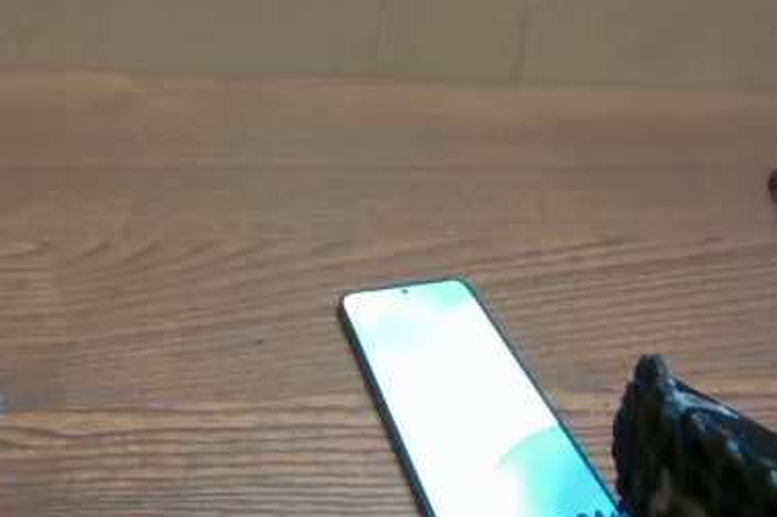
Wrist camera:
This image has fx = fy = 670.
How far does the phone at [505, 481] sit to either side of the jaws?
a) 8cm left b) 8cm right
Answer: b)
Which way in the onboard image, up or down, gets the tool pointing at the phone at [505, 481]?
a) up b) down
Answer: b)
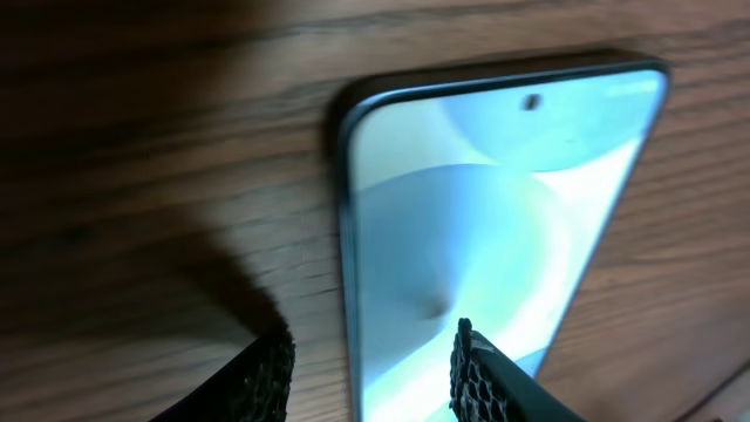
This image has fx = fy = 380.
How far does the phone at [488, 150] sit to either side of the jaws?
a) 2cm right b) 2cm left
Answer: a)
Which way in the onboard image, up or down, gets the tool pointing at the phone at [488, 150]?
a) down b) up
Answer: b)
